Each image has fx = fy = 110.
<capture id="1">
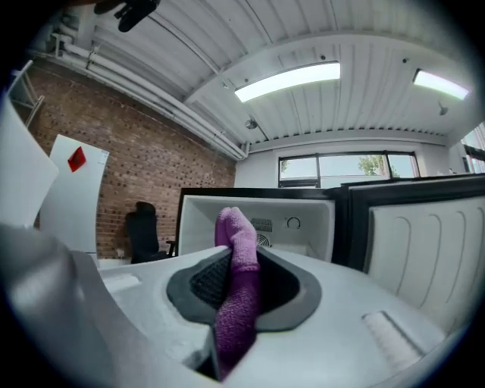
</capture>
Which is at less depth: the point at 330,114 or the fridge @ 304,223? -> the fridge @ 304,223
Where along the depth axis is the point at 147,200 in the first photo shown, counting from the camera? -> 4.3 feet
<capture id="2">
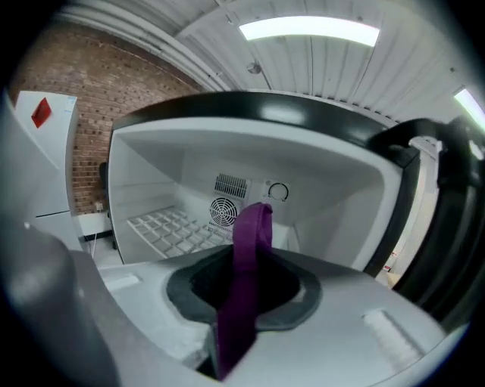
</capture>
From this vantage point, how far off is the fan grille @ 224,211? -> 0.9 feet
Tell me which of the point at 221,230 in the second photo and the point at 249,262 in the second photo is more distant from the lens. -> the point at 221,230 in the second photo
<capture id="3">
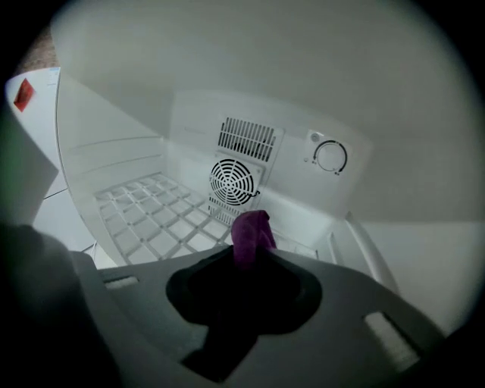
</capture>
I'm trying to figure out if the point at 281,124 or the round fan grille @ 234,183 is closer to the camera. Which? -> the point at 281,124
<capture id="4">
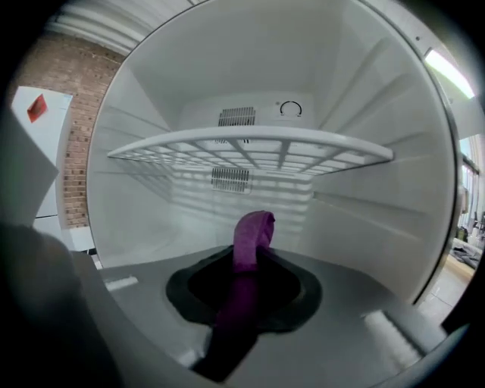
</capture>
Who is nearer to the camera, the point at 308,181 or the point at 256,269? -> the point at 256,269
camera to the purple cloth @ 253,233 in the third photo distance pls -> 0.3 feet
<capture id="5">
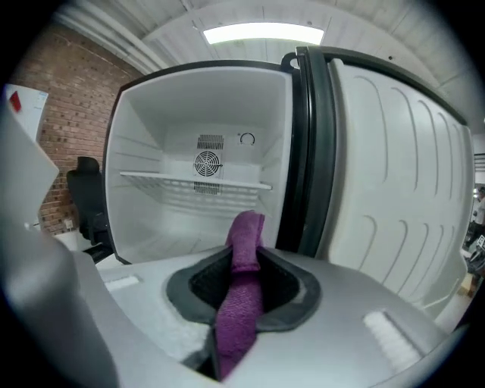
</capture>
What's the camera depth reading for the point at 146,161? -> 0.9 feet
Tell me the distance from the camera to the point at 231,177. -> 1.1 feet
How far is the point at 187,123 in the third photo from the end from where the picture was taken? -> 0.6 feet
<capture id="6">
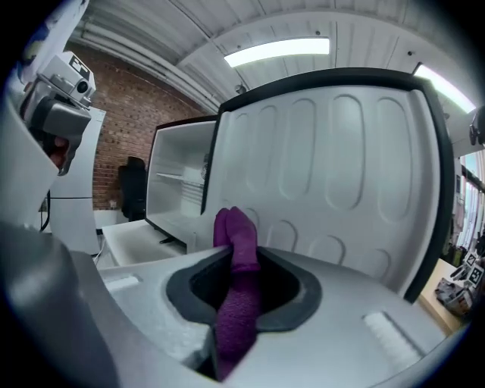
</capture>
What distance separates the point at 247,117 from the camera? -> 0.7 feet
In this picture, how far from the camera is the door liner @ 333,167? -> 0.4 feet
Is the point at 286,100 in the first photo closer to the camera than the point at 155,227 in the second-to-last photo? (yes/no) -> no
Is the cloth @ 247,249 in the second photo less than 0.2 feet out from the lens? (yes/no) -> no
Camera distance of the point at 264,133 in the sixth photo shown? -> 0.6 feet
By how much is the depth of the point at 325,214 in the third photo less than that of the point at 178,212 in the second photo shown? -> 0.6 feet
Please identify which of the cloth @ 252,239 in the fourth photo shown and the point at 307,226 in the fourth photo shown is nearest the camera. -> the cloth @ 252,239 in the fourth photo shown
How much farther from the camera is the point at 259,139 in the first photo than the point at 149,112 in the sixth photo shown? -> 4.3 feet
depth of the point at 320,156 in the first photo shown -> 7.4 feet
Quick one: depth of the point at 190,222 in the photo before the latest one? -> 1.2 feet
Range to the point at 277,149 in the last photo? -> 0.5 feet
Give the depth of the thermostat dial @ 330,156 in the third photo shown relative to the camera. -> 0.4 feet
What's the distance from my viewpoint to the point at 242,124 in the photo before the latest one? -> 1.0 feet
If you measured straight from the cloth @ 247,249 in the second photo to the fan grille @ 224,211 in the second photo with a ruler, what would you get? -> 0.6 feet
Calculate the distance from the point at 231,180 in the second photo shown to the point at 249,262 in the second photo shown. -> 0.6 feet
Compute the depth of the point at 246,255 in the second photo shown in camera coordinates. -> 0.3 feet
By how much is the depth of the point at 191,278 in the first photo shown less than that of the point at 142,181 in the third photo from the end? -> 0.5 feet
